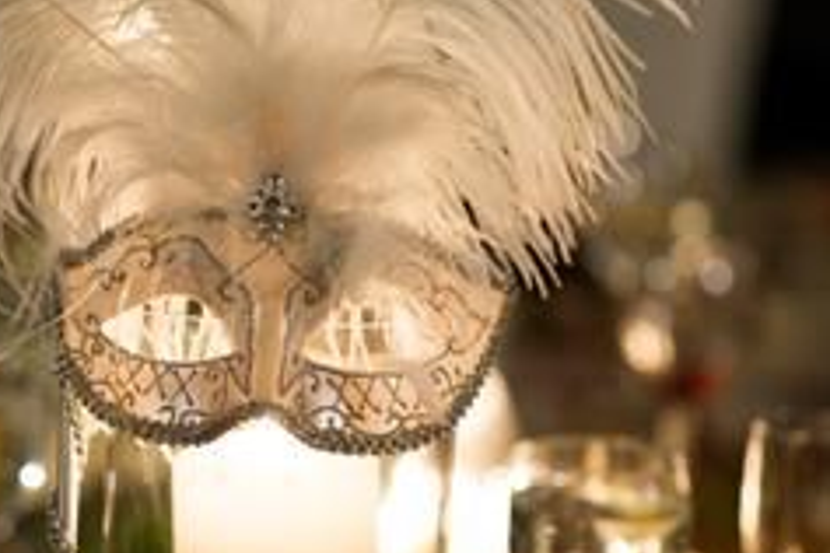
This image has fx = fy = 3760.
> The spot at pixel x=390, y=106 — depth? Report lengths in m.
1.37 m
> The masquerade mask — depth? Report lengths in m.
1.37 m
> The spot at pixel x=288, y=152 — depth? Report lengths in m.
1.37 m
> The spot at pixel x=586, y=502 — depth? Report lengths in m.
1.59 m
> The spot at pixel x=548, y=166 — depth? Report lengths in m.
1.40 m
